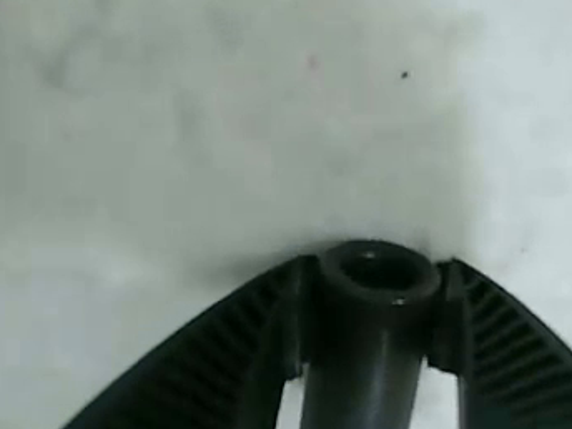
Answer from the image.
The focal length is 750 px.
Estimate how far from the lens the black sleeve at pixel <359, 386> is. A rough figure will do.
0.13 m from the camera.
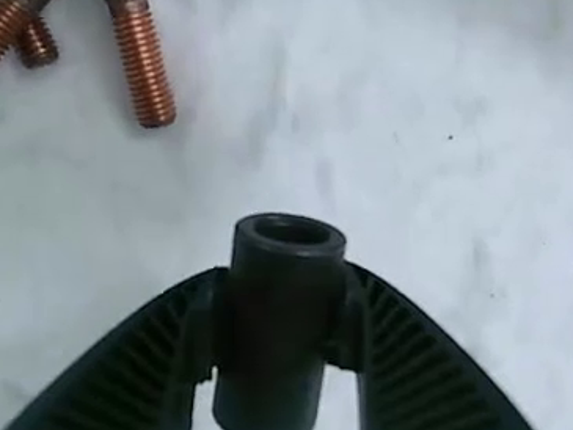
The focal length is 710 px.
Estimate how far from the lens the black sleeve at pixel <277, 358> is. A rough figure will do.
0.12 m from the camera.
